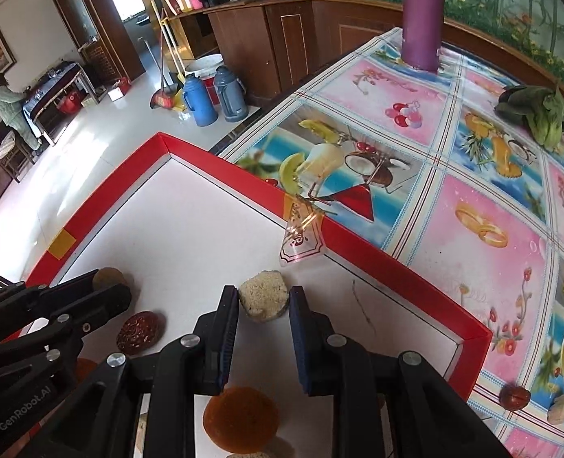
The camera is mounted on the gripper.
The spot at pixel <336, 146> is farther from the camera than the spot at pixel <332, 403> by 10 centimetres.
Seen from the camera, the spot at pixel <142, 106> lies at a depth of 190 centimetres.
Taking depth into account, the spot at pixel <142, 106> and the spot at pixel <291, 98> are 236 centimetres apart.
